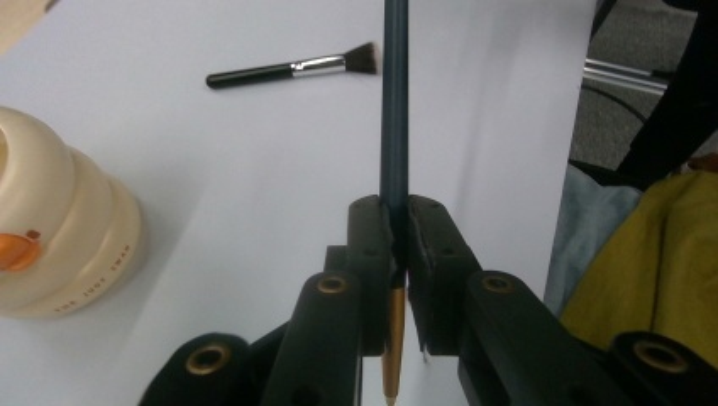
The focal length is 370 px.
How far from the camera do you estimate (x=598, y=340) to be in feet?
0.904

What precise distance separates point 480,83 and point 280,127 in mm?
174

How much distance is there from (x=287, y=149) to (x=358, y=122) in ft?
0.202

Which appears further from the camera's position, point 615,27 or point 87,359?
point 615,27

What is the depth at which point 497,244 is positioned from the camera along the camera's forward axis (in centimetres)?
25.6

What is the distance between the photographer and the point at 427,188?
10.81 inches

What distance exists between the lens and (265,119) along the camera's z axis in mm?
302

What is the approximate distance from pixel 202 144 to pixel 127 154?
0.192 feet

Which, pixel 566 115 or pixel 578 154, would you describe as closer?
pixel 566 115

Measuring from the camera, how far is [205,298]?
0.796 feet

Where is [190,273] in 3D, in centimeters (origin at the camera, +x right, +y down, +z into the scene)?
(-11.6, 4.8, 25.0)

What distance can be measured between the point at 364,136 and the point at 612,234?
0.734ft

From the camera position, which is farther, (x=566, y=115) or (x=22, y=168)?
(x=566, y=115)

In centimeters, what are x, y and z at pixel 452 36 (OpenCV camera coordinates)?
(8.6, -15.4, 33.7)

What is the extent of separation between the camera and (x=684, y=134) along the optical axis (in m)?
0.372

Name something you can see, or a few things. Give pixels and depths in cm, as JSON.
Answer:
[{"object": "slim dark pencil-like stick", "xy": [393, 110], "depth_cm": 10.1}]

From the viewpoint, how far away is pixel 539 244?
255mm

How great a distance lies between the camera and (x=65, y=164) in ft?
0.626
